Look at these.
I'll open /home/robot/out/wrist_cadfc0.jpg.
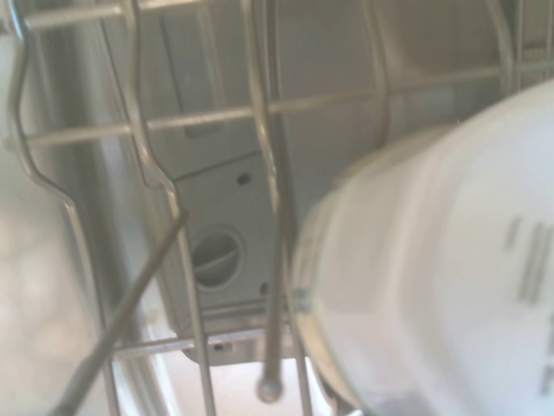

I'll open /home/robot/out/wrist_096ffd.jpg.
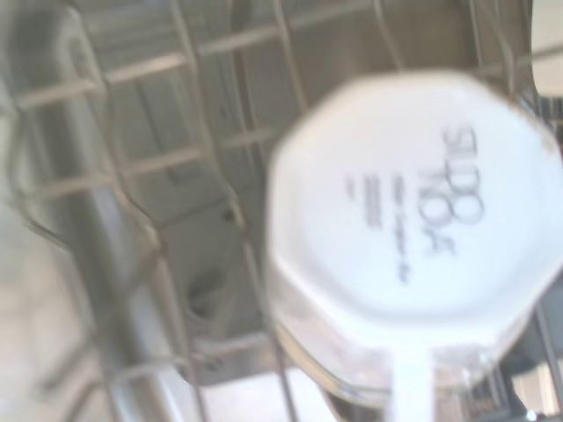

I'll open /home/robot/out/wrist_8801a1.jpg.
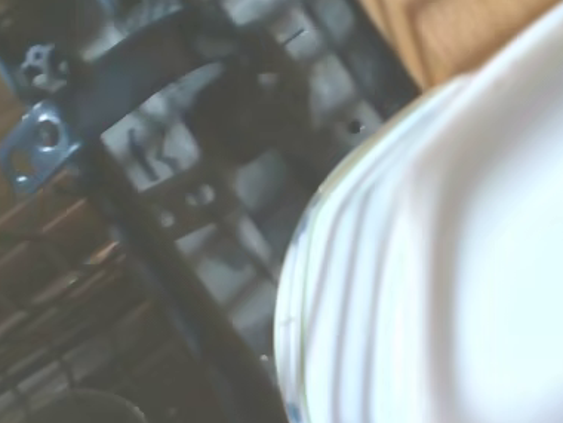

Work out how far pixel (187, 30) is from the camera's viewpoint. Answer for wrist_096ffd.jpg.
About 28.4 cm.

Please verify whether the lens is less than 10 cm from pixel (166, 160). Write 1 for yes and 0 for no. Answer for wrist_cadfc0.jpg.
0

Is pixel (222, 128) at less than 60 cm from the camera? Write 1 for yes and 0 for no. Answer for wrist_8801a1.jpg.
1

